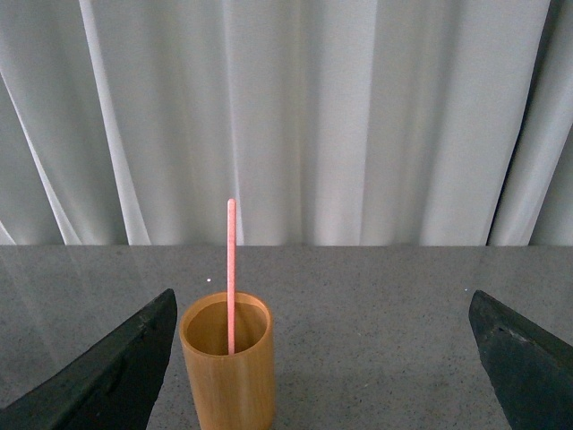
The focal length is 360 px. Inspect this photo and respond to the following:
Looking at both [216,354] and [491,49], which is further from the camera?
[491,49]

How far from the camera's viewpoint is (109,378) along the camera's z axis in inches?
2.68

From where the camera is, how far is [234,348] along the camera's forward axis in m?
0.333

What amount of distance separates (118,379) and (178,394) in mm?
363

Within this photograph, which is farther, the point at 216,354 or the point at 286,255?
the point at 286,255

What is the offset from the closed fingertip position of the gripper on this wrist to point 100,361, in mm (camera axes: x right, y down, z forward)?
(-45, 6, -30)

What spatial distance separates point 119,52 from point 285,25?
22.6 centimetres

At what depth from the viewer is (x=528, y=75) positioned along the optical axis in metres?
0.492

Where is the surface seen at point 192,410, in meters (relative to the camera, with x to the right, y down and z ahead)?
(-0.099, 0.200, 0.370)

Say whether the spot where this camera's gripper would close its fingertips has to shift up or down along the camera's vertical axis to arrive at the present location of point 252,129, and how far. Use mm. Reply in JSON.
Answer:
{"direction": "up", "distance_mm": 157}

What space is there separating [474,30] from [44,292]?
28.47 inches

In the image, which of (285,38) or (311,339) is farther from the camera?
(285,38)

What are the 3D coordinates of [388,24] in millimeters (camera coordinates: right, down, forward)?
(131, -253, 459)

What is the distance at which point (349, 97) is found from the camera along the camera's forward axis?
50.9cm

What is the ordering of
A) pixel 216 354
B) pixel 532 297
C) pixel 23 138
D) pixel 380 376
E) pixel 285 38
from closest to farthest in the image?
pixel 216 354 < pixel 380 376 < pixel 285 38 < pixel 532 297 < pixel 23 138

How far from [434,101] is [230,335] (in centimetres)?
43.8

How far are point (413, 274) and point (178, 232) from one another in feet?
1.348

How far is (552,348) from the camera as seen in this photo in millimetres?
75

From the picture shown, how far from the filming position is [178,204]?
2.039 feet

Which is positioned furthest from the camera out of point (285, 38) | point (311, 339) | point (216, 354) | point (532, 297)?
point (532, 297)

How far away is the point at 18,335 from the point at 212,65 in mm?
456

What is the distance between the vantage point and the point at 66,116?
0.547 meters

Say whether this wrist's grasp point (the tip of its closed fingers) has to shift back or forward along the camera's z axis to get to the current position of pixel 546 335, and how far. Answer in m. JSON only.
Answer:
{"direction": "back", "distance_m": 0.021}

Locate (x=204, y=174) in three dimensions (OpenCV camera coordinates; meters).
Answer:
(-0.143, -0.078, 0.616)

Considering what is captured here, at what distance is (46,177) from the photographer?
57.4 cm

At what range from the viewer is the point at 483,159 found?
55.6 cm

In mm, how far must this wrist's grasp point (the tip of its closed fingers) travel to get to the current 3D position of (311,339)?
377
